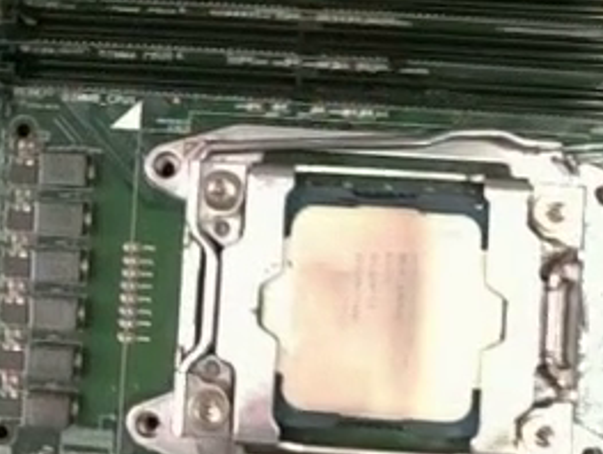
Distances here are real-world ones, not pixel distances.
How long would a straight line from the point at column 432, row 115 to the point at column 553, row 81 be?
3 cm
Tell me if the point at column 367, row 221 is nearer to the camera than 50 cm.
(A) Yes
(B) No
(A)
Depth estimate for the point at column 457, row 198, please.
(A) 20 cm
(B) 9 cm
(A)
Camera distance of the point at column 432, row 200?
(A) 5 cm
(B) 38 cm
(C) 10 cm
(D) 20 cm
(D)
